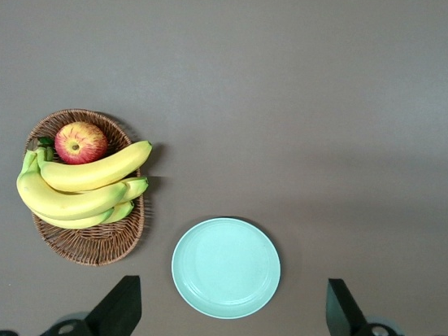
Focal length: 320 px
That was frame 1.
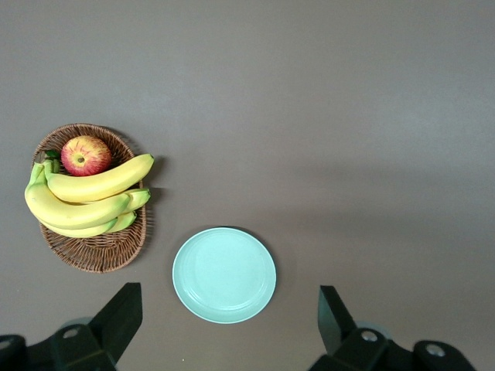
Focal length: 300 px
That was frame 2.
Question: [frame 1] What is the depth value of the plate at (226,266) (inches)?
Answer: 23.4

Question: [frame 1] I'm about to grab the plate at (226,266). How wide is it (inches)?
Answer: 7.9

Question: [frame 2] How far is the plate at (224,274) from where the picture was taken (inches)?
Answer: 23.3

